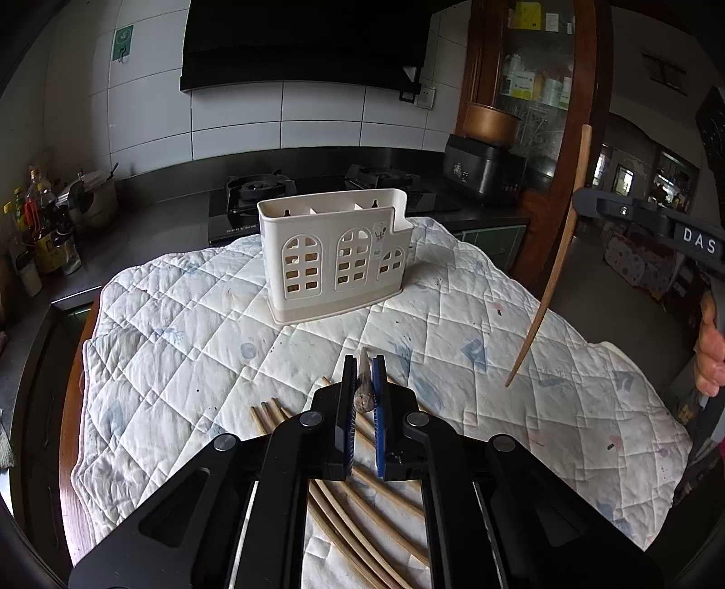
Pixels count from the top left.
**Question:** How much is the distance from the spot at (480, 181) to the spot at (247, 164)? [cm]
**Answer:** ~84 cm.

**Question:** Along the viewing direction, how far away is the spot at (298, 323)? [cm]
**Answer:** ~35 cm.

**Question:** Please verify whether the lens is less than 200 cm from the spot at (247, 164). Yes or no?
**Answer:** Yes.

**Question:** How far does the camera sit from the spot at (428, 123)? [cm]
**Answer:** ~111 cm.

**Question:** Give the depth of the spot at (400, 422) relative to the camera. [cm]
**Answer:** ~8 cm.

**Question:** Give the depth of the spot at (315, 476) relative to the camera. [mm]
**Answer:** ~66 mm.

